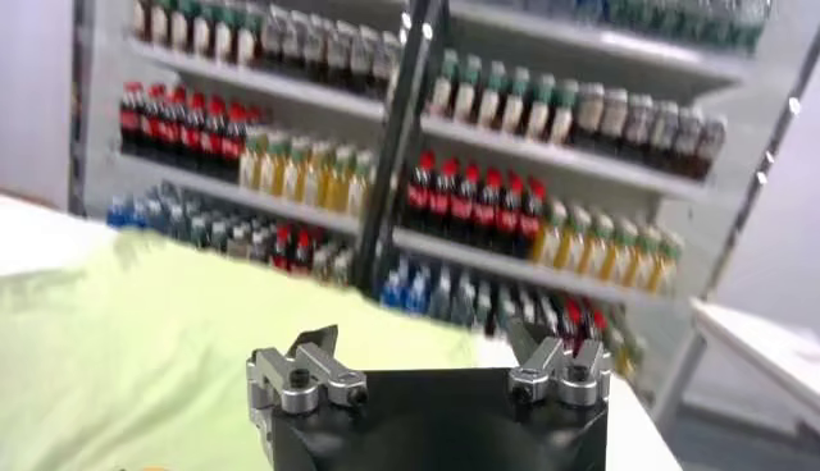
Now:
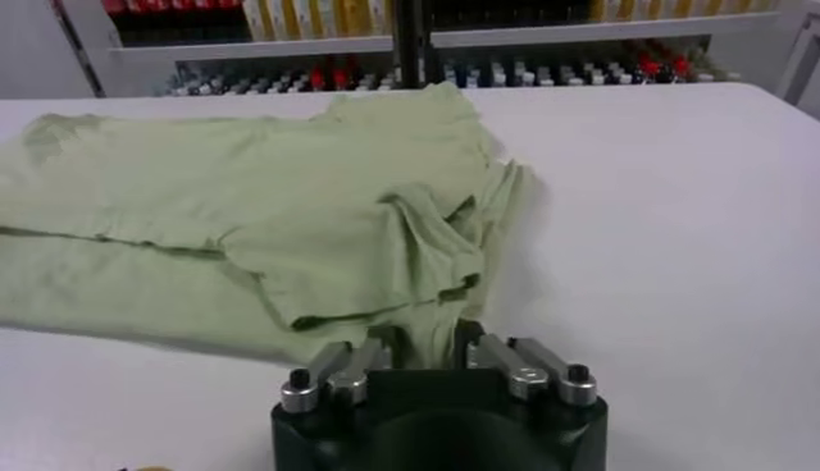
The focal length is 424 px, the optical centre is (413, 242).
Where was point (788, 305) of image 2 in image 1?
out of view
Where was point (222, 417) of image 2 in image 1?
out of view
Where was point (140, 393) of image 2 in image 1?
out of view
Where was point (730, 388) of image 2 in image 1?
out of view
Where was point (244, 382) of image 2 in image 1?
out of view
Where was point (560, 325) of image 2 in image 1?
out of view
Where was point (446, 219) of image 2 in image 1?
hidden
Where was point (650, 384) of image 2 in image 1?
out of view
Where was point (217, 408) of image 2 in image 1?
out of view
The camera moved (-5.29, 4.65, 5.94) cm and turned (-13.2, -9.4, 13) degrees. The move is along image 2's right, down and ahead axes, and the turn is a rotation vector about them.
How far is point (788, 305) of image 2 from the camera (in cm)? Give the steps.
Same point in image 1: out of view, so can't triangulate
Depth by eye: about 24.9 cm
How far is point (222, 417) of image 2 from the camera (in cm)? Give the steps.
Same point in image 1: out of view, so can't triangulate
Depth by eye: about 21.4 cm
